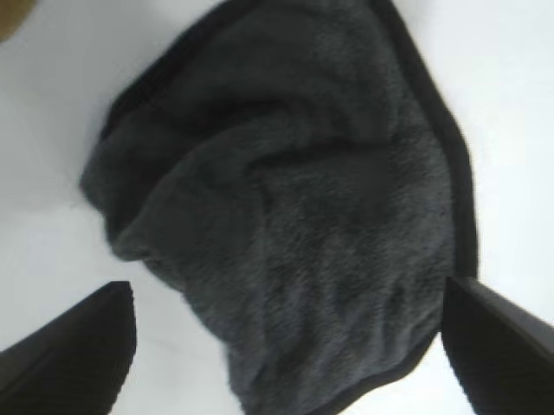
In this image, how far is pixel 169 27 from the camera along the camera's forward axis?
0.552 feet

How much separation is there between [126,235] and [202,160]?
0.120ft

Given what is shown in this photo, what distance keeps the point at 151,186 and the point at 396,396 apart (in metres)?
0.15

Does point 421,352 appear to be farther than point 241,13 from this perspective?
Yes

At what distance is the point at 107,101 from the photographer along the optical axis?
17.5 centimetres

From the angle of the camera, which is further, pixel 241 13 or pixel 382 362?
pixel 382 362

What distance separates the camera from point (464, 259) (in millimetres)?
173

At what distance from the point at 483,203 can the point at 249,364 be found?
0.382 feet

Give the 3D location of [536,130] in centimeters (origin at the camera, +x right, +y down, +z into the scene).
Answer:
(10.1, -2.6, 17.6)

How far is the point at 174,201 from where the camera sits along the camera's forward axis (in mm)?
144

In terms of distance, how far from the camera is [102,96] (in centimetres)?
17.5

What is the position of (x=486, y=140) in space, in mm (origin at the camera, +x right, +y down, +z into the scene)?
(81, -23, 177)

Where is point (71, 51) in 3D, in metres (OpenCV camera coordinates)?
(-0.080, -0.056, 0.171)

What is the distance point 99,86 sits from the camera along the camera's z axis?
6.85 inches

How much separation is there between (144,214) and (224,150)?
0.04 m

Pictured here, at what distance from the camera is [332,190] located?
170 mm

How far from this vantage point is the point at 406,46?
0.16m

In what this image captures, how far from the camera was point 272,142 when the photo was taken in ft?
0.55

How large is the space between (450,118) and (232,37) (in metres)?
0.09

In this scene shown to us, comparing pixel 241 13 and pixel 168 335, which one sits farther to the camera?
pixel 168 335
